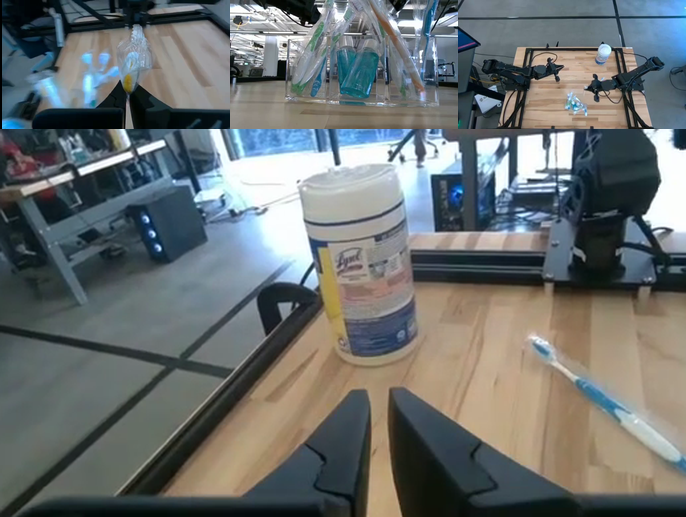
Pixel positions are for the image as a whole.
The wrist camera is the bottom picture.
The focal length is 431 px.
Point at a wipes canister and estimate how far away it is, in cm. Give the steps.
Location: (360, 265)
Edge pixels: (319, 272), (409, 256)
Size in the image = √((409 − 319)² + (272 − 256)²) = 91 px
Physical size ≈ 9.8 cm
Distance from the camera = focal length × physical size ÷ size in the image = 431 × 9.8 ÷ 91 = 46.4 cm
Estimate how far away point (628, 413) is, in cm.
37.3
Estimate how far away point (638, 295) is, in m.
0.519
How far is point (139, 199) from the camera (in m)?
3.351
